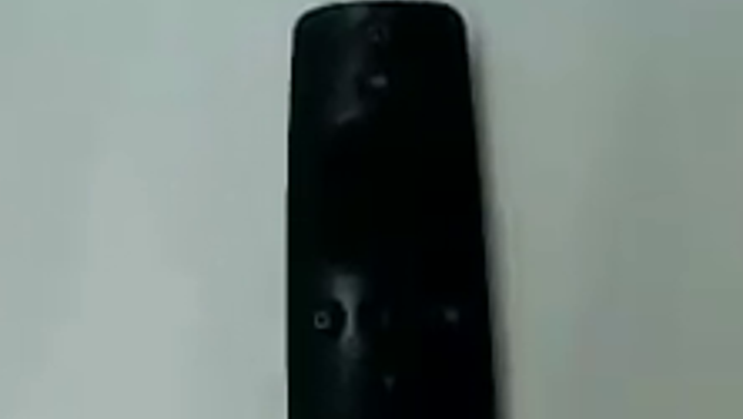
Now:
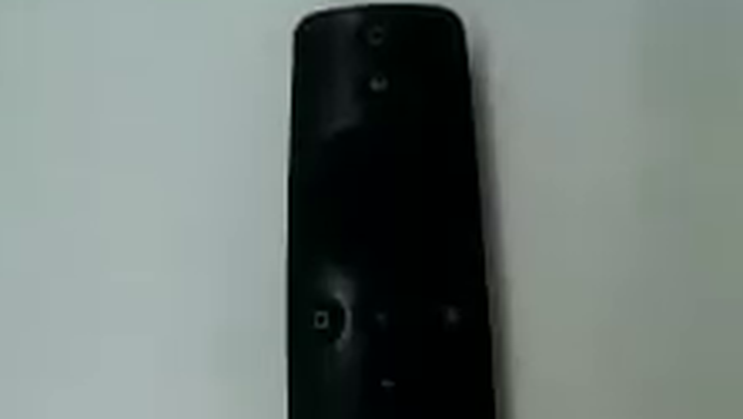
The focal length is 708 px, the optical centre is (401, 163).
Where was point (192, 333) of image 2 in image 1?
out of view
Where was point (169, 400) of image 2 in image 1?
out of view
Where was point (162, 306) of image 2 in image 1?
[737, 382]
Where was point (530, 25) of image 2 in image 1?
out of view
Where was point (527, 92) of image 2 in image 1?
out of view
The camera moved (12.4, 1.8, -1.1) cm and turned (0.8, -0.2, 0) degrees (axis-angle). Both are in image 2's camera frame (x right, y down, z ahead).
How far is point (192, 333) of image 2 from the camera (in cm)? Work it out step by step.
In image 1: out of view, so can't triangulate
Depth by eye: about 14.2 cm
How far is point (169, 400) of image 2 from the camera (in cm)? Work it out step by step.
In image 1: out of view, so can't triangulate
Depth by eye: about 13.7 cm
